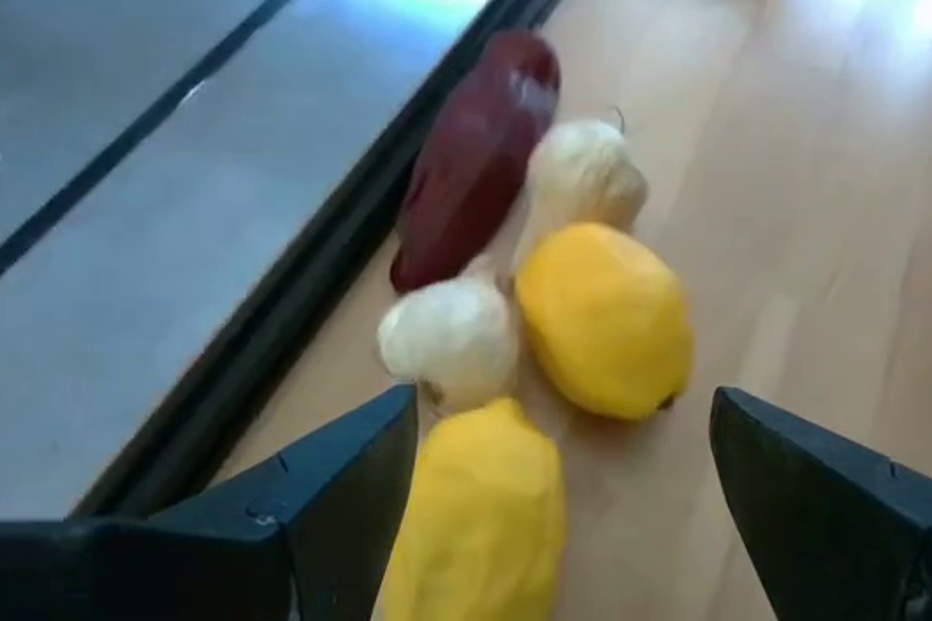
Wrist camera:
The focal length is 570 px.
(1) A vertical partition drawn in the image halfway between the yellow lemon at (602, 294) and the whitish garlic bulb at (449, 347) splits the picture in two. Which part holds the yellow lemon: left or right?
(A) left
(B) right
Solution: B
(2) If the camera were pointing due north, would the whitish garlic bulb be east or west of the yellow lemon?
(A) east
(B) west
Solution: B
